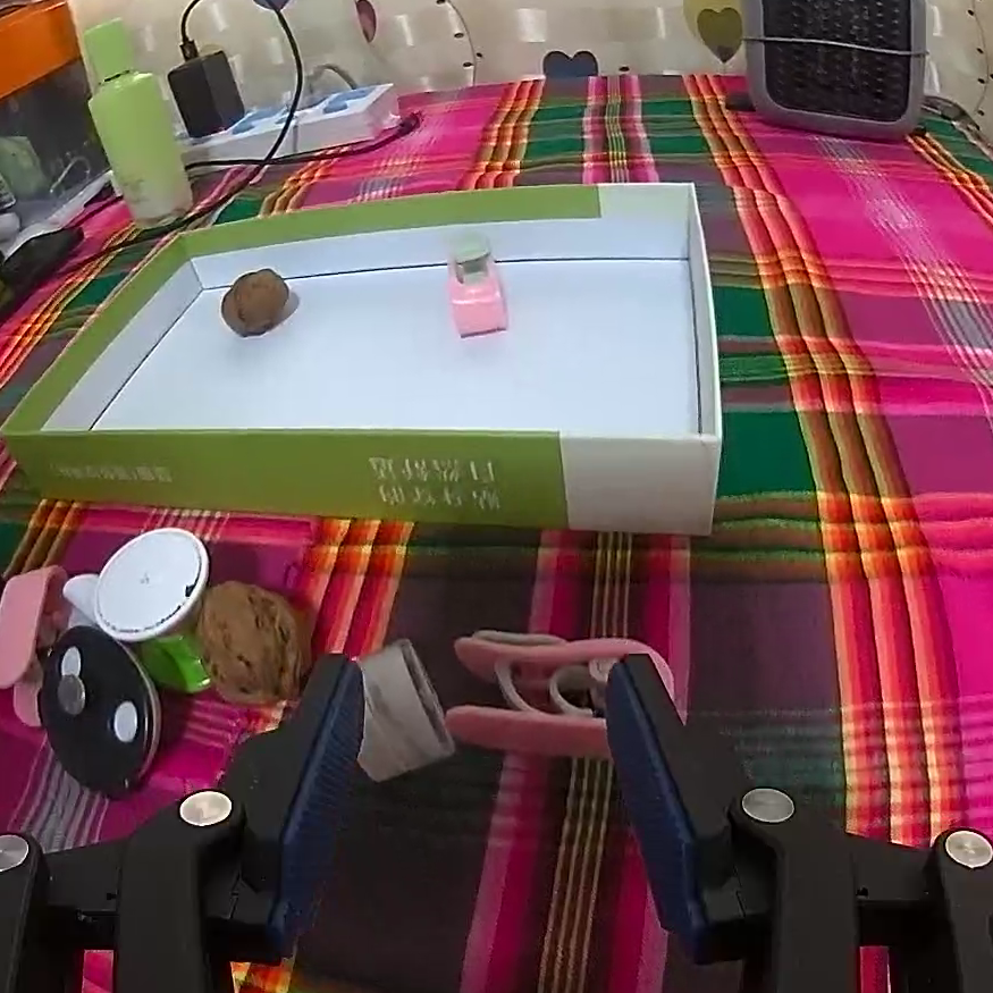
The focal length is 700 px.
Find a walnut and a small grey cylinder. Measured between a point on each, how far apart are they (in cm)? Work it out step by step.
Walnut: pixel (254, 642), depth ≈ 15.0 cm
Small grey cylinder: pixel (405, 714), depth ≈ 13.4 cm
Offset across the image ≈ 3.7 cm
Depth offset = 15.0 − 13.4 = 1.6 cm
Straight-line distance = √(offset across the image² + depth offset²) = √(3.7² + 1.6²) = 4.0 cm
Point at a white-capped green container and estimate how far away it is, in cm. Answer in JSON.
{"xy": [156, 589], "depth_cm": 15.7}
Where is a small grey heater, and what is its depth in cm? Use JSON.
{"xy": [836, 39], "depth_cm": 30.9}
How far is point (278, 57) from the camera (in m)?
0.563
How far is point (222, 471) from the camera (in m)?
0.196
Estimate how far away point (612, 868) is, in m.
0.126
